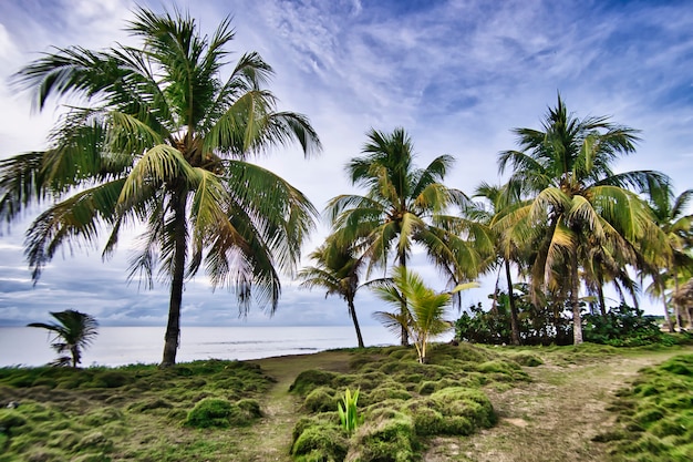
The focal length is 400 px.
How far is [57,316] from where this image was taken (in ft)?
27.6

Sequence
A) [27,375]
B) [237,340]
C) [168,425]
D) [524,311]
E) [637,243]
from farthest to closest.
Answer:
[237,340] > [524,311] > [637,243] > [27,375] > [168,425]

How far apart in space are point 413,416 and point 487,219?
14.3 m

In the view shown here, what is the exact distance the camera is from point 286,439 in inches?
182

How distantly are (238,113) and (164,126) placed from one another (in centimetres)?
198

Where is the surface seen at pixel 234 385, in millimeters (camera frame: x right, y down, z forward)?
(-1988, 2722, 7051)

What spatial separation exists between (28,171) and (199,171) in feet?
9.87

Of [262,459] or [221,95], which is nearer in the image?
[262,459]

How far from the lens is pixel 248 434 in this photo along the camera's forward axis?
4.73 m

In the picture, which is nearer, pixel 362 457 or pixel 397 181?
pixel 362 457

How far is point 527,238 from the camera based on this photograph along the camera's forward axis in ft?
42.7

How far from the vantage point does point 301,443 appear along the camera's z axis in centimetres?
401

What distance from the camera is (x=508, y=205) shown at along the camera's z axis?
15.0m

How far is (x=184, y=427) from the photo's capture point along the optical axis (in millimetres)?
4754

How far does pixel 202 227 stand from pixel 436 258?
340 inches

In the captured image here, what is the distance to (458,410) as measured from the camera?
16.1ft

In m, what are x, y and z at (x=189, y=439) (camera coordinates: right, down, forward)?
(-1.71, 2.27, 4.34)

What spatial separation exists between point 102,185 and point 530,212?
11.3 m

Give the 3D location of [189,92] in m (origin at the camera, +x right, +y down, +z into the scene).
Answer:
(-3.67, -3.24, 9.34)

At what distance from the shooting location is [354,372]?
841 cm

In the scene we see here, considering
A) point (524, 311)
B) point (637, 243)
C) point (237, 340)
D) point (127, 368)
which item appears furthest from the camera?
point (237, 340)

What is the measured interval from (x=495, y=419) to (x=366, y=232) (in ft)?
30.3

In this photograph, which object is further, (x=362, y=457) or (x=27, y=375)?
(x=27, y=375)
